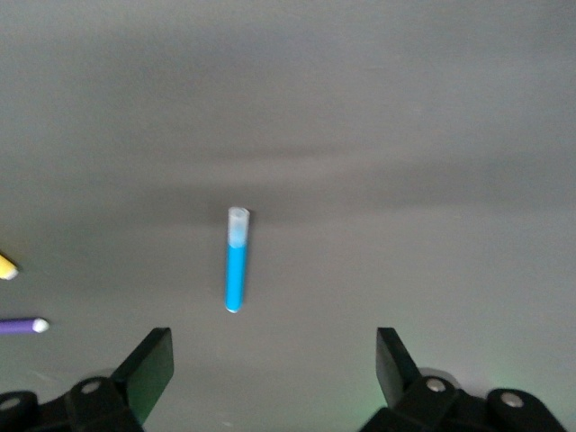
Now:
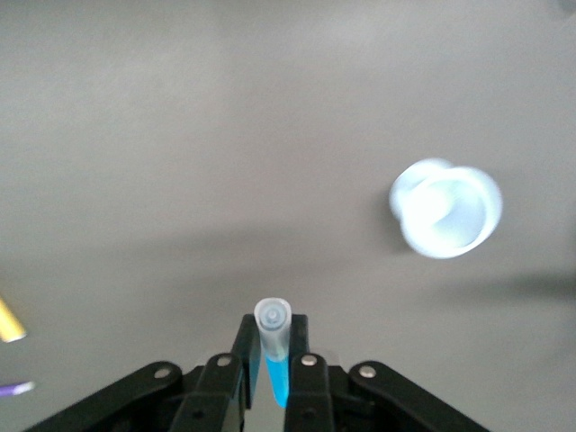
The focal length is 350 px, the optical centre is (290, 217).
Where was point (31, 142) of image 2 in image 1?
out of view
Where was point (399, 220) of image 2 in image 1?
out of view
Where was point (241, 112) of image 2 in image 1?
out of view
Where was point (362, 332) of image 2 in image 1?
[553, 287]
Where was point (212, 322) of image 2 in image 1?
[330, 267]
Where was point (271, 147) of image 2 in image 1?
out of view
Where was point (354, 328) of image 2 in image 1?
[544, 282]
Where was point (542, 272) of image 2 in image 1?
out of view
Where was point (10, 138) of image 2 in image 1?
out of view
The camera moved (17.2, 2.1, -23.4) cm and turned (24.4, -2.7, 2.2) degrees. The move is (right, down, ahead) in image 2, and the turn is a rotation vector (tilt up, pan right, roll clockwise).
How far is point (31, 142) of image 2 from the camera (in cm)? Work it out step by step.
Match in image 1: out of view, so can't triangulate
Depth by eye ≈ 45.9 cm
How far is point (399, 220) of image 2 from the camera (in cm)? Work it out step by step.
Match in image 1: out of view, so can't triangulate
Depth by eye ≈ 45.4 cm
